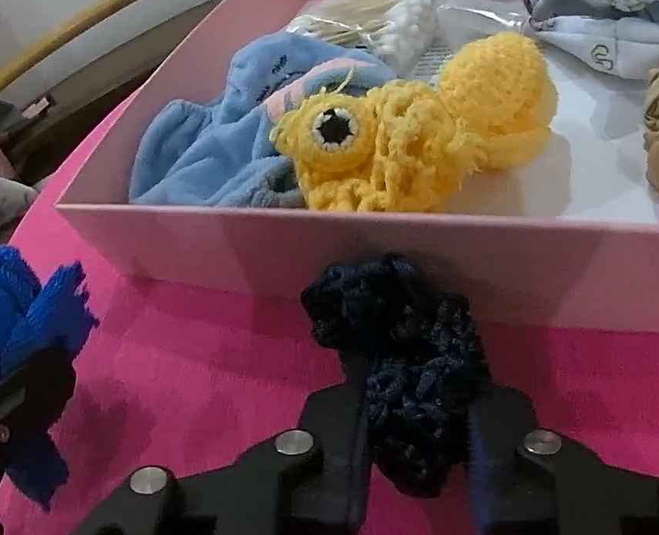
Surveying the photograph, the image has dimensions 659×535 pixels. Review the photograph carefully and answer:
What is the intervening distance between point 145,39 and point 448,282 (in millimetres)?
1454

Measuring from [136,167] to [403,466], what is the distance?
16.7 centimetres

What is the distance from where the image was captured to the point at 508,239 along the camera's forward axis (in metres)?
0.095

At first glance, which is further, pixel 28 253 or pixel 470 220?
pixel 28 253

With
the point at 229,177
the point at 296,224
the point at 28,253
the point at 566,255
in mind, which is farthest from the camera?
the point at 28,253

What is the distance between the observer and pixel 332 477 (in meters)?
0.077

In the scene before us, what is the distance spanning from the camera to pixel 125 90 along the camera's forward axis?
1139 millimetres

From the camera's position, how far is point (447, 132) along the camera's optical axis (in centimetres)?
12.9

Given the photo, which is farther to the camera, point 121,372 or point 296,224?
point 121,372

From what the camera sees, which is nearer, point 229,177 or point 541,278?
point 541,278

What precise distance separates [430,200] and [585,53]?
0.101 m

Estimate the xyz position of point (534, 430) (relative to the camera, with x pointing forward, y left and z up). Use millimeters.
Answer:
(80, -37, -31)

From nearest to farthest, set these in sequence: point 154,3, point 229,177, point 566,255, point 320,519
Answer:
1. point 320,519
2. point 566,255
3. point 229,177
4. point 154,3

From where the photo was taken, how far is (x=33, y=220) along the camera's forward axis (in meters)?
0.267

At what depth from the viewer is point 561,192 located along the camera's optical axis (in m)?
0.144

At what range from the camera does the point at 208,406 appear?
0.149 meters

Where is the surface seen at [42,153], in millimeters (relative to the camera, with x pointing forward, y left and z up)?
(1231, 881, 314)

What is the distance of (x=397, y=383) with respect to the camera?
0.099 m

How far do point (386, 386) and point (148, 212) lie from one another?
0.090 m

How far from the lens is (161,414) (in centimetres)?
15.3

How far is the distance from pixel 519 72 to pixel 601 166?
0.156ft

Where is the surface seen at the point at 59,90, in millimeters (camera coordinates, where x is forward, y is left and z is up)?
(1306, 907, 538)

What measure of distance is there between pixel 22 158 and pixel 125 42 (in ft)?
1.581
